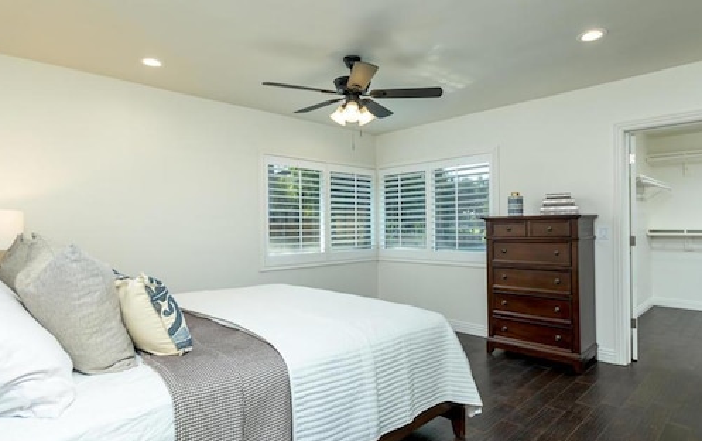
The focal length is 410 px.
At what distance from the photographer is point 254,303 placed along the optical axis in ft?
9.16

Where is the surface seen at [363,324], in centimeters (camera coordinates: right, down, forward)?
(7, 56, 217)

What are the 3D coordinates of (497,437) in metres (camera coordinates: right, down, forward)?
(0.90, 1.32, 2.40)

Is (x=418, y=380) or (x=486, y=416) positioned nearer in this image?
(x=418, y=380)

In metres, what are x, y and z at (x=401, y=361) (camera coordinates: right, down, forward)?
(0.27, 0.73, 2.08)

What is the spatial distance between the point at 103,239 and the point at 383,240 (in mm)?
3312

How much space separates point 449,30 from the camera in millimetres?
2676

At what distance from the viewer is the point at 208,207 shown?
417 cm

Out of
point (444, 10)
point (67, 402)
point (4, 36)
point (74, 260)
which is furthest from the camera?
point (4, 36)

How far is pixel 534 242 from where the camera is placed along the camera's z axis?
11.8 ft

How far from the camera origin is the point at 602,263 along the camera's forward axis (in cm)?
367

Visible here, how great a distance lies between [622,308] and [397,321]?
2565 millimetres

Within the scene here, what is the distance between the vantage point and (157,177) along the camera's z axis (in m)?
3.87

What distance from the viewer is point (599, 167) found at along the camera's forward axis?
145 inches

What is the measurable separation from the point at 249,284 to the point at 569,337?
10.4 feet

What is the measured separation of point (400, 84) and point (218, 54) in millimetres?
1534

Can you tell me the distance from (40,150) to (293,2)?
2393mm

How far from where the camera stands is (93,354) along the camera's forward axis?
1.56 metres

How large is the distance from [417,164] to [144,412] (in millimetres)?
4366

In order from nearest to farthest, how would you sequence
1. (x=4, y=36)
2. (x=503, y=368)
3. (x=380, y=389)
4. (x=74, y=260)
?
(x=74, y=260) → (x=380, y=389) → (x=4, y=36) → (x=503, y=368)

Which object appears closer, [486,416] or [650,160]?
[486,416]

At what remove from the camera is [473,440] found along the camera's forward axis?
7.81ft

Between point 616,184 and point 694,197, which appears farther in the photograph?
point 694,197
